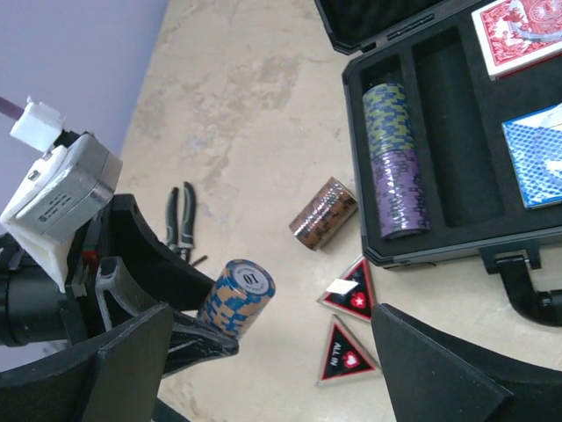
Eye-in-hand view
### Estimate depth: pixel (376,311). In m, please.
0.142 m

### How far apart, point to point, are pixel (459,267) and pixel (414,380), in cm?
24.7 cm

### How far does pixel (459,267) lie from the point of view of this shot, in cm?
32.2 cm

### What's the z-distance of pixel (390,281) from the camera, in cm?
35.5 cm

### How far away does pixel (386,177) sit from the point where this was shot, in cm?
31.0 cm

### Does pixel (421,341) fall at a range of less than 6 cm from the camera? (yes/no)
no

